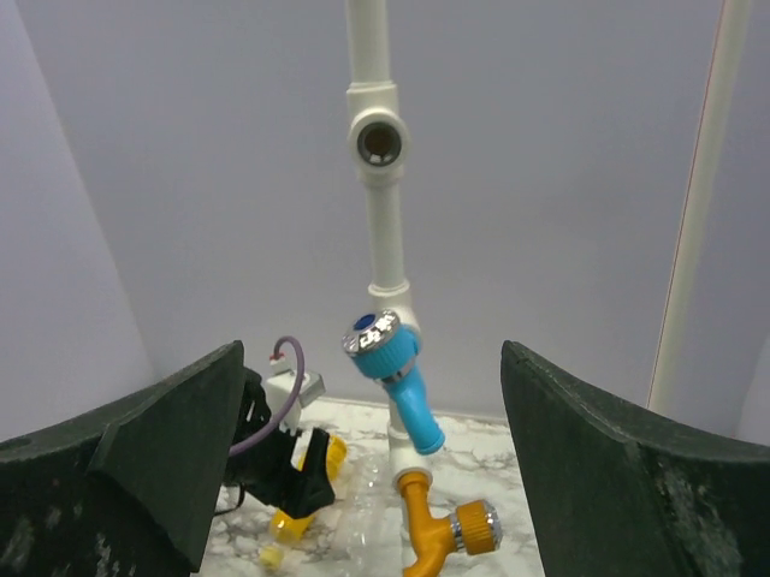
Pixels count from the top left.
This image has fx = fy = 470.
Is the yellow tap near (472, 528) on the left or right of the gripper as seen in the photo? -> I'd say right.
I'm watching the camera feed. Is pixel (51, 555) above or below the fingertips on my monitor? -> Pixel (51, 555) appears below the fingertips in the picture.
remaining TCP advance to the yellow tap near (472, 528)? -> About 12 mm.
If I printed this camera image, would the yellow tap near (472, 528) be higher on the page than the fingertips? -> No.
